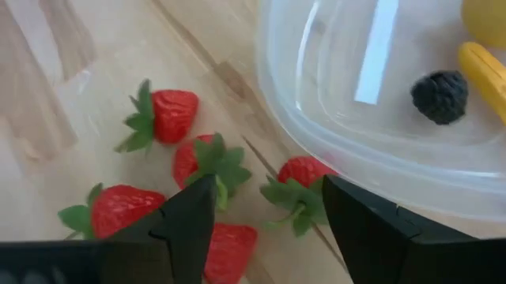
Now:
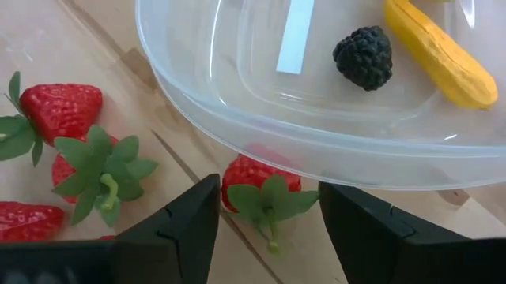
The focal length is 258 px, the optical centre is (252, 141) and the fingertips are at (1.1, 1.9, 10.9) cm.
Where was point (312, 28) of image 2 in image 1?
[388, 64]
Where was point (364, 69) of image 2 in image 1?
[442, 107]
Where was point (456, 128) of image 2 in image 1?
out of view
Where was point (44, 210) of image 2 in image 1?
[154, 196]
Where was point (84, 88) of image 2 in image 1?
[189, 94]
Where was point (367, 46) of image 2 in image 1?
[448, 89]
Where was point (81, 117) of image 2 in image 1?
[188, 120]
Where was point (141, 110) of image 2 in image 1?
[232, 116]
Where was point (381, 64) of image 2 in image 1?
[458, 104]
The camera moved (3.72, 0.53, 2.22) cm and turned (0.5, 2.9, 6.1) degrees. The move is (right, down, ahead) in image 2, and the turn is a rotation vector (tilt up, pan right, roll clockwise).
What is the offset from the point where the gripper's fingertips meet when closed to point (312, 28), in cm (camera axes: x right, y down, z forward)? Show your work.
Same point in image 1: (388, 64)
Lens distortion: small
Without the rotation = (388, 64) rotated by (-0.5, -2.9, -6.1) degrees = (363, 55)
Parallax in x = 363 - 312 = 51 px
Pixels from centre = 363 - 252 = 111 px
Depth = (focal length * move right - pixels from centre * move ahead) / parallax = (258 * 3.72 - 111 * 2.22) / 51 = (959.76 - 246.42) / 51 = 713.34 / 51 = 14.0 cm
Right of the camera = (x - centre x) * depth / focal length = (312 - 252) * 14.0 / 258 = 3.3 cm
Down from the camera = (y - centre y) * depth / focal length = (28 - 141) * 14.0 / 258 = -6.1 cm
Offset = (right, down, depth) - fingertips = (3.3, -6.1, 14.0) - (1.1, 1.9, 10.9) = (2.2, -8.0, 3.1) cm
Between the fingers? no
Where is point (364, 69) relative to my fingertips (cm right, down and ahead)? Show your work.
Same point in image 1: (442, 107)
Lens distortion: small
Without the rotation = (442, 107) rotated by (-0.5, -2.9, -6.1) degrees = (418, 92)
Parallax in x = 418 - 364 = 54 px
Pixels from centre = 418 - 252 = 166 px
Depth = (focal length * move right - pixels from centre * move ahead) / parallax = (258 * 3.72 - 166 * 2.22) / 54 = (959.76 - 368.52) / 54 = 591.24 / 54 = 10.9 cm
Right of the camera = (x - centre x) * depth / focal length = (364 - 252) * 10.9 / 258 = 4.7 cm
Down from the camera = (y - centre y) * depth / focal length = (69 - 141) * 10.9 / 258 = -3.0 cm
Offset = (right, down, depth) - fingertips = (4.7, -3.0, 10.9) - (1.1, 1.9, 10.9) = (3.6, -4.9, 0.0) cm
Between the fingers? no
